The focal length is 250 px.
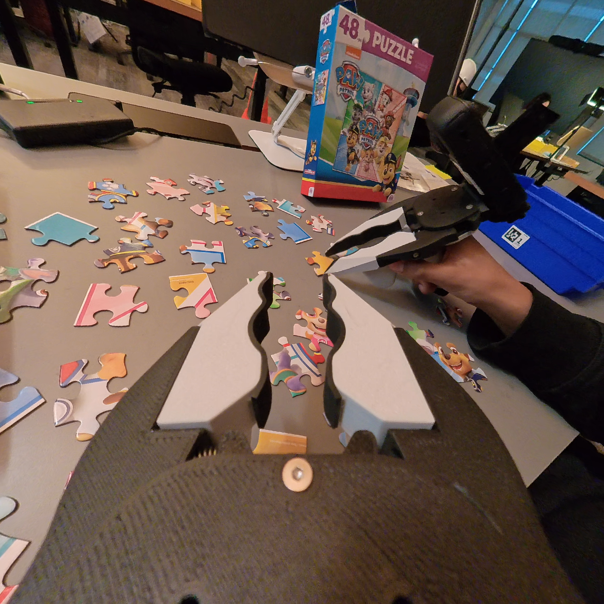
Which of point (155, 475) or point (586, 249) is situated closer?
point (155, 475)

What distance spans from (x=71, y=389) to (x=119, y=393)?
0.03m

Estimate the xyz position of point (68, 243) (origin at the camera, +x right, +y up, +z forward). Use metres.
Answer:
(-0.203, 0.051, 0.221)

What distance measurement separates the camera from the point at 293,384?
20.0 cm

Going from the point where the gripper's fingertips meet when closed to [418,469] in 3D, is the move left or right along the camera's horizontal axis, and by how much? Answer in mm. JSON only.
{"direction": "right", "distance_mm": 23}

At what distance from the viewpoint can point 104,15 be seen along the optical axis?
1.10m

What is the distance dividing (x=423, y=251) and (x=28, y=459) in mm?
303

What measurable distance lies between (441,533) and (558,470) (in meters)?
0.31

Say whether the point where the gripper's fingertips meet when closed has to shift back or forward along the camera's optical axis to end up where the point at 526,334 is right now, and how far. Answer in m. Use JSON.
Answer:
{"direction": "forward", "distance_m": 0.103}

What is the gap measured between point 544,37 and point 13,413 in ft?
27.88

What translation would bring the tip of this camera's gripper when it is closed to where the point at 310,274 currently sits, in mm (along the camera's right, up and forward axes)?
(10, 18, 143)

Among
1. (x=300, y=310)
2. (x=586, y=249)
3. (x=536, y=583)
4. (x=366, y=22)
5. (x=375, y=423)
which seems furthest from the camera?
(x=586, y=249)

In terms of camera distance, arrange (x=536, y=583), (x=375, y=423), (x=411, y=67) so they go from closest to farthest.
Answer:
(x=536, y=583) < (x=375, y=423) < (x=411, y=67)

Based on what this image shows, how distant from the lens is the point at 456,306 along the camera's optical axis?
343 mm

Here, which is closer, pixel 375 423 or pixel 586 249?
pixel 375 423

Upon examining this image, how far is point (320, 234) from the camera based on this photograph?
35.9 centimetres

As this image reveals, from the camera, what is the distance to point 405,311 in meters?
0.30

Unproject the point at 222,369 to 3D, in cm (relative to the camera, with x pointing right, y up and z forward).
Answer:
(-2.4, -2.1, 7.7)

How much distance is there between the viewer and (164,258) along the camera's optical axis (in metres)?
0.24

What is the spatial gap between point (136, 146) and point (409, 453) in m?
0.47

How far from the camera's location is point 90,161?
0.31 meters

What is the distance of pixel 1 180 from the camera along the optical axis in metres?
0.24

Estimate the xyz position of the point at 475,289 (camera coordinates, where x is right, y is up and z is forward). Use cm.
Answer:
(17.8, 1.3, 26.1)

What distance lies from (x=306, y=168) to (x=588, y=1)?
814.3 centimetres

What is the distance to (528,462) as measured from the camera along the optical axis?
218 millimetres

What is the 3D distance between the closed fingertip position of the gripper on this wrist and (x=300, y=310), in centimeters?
10.4

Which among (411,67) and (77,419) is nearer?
(77,419)
